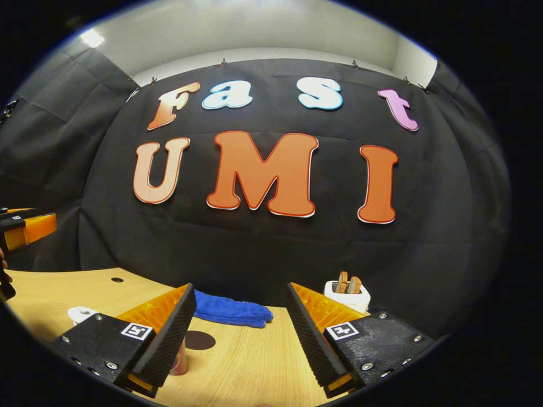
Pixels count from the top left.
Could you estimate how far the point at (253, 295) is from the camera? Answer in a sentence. From where the picture was taken, the point at (253, 295) is about 0.535 m away.
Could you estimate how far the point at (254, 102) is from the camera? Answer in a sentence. From where the picture was taken, the point at (254, 102) is about 0.604 m away.
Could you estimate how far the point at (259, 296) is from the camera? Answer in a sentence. From where the picture was taken, the point at (259, 296) is about 0.534 m away.
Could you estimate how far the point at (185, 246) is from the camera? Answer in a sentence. From where the picture was taken, the point at (185, 246) is about 0.566 m away.
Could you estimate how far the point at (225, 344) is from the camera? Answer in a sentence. From where the picture was taken, the point at (225, 344) is about 0.283 m away.
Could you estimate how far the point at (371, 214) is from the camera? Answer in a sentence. From where the picture was taken, the point at (371, 214) is about 0.489 m away.
